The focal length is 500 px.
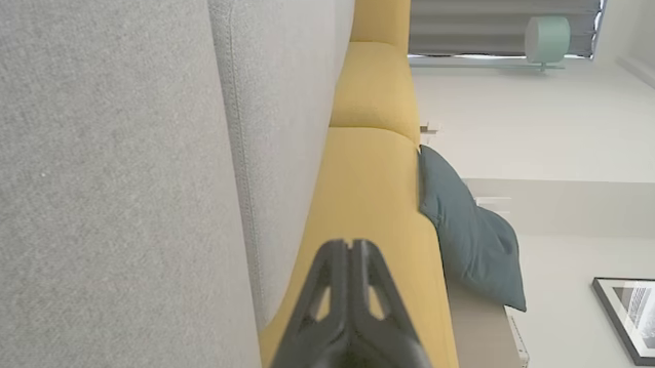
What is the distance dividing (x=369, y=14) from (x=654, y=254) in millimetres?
1795

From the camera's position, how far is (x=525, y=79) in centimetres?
328.8

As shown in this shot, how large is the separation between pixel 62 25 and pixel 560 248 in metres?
2.191

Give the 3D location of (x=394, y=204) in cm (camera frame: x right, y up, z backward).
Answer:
(17.4, -5.4, -129.3)

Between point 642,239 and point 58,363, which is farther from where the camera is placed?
point 642,239

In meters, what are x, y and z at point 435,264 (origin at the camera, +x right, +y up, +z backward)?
(0.253, -0.190, -1.158)

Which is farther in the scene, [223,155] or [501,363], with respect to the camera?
[501,363]

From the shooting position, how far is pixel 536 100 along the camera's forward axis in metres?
2.922

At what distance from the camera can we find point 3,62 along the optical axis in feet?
0.559

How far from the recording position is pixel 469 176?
2078 mm

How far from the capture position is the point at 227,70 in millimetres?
593

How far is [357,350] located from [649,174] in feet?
7.945

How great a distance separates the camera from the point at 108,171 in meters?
0.230

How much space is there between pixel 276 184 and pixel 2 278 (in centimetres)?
56.4

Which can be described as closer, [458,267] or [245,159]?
[245,159]

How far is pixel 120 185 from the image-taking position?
0.240 meters

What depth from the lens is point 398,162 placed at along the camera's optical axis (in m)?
1.519
